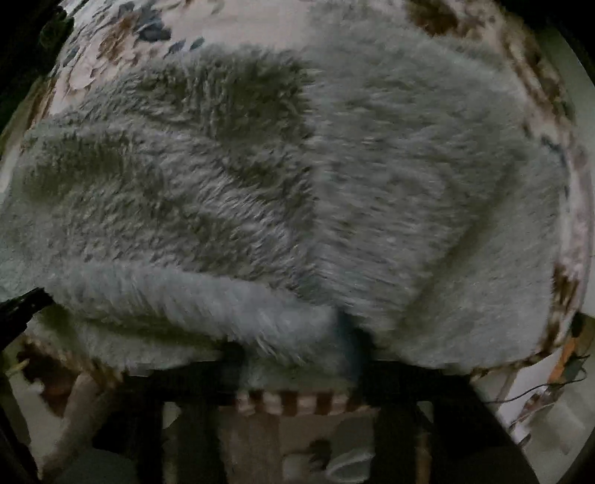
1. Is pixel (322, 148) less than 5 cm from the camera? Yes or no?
no
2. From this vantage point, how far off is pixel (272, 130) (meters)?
That's 0.072 m.
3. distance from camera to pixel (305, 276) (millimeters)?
The depth is 96 mm.
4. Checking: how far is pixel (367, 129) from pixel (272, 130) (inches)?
About 1.4 in, straight-line.
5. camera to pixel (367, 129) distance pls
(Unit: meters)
It's roughly 0.072 m from the lens.
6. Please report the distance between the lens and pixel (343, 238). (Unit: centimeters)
Somewhere near 8.8 cm.
